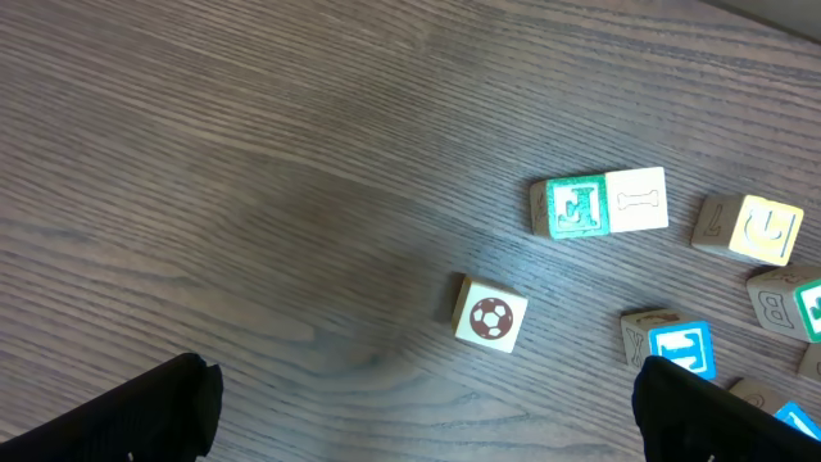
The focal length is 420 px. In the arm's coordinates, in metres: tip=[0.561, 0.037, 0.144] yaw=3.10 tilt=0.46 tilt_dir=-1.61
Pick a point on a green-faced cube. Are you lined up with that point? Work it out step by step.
Green-faced cube: pixel (568, 199)
Spot straight below the gripper: (409, 290)
Error right in the picture: about 0.080 m
Error up in the picture: about 0.050 m
Picture right, in the arm's axes = (cos(yaw), sin(yaw)) = (cos(3.10), sin(3.10)) = (-0.999, 0.042)
Picture up, in the arm's axes = (-sin(yaw), cos(yaw)) = (-0.042, -0.999)
Move = error right * picture right + error up * picture up = 0.080 * (-0.999, 0.042) + 0.050 * (-0.042, -0.999) = (-0.082, -0.047) m
New position = tip + move = (0.561, 0.037) + (-0.082, -0.047) = (0.479, -0.010) m
Distance to move = sqrt((-0.082)^2 + (-0.047)^2) = 0.095 m
Lined up (within 0.02 m)? 0.095 >= 0.02, so no
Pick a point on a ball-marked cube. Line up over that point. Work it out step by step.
Ball-marked cube: pixel (489, 313)
Spot straight below the gripper: (409, 290)
Error right in the picture: about 0.040 m
Error up in the picture: about -0.007 m
Picture right, in the arm's axes = (cos(yaw), sin(yaw)) = (cos(3.10), sin(3.10)) = (-0.999, 0.042)
Picture up, in the arm's axes = (-sin(yaw), cos(yaw)) = (-0.042, -0.999)
Move = error right * picture right + error up * picture up = 0.040 * (-0.999, 0.042) + (-0.007) * (-0.042, -0.999) = (-0.040, 0.009) m
New position = tip + move = (0.561, 0.037) + (-0.040, 0.009) = (0.521, 0.046) m
Distance to move = sqrt((-0.040)^2 + 0.009^2) = 0.041 m
Lined up before moving (within 0.02 m)? 0.041 >= 0.02, so no
